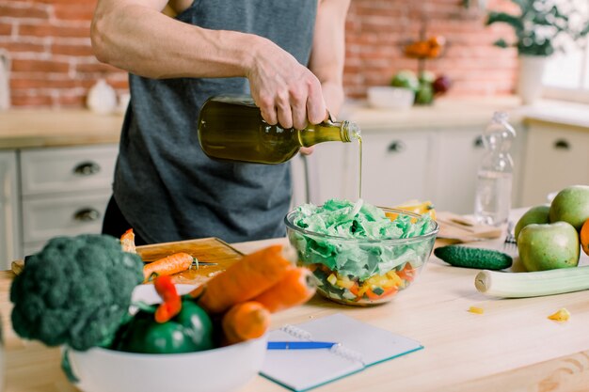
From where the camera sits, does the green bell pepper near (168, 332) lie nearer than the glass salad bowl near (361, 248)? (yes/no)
Yes.
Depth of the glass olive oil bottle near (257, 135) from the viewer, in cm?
169.6 cm from the camera.
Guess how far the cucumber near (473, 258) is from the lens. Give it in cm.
The camera is 174.1 cm from the cucumber near (473, 258).
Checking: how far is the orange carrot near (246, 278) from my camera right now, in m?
It's roughly 1.247 m from the lens.
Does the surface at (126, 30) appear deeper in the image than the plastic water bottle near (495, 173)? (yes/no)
No.
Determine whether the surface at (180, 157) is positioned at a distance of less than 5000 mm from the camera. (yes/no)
Yes.
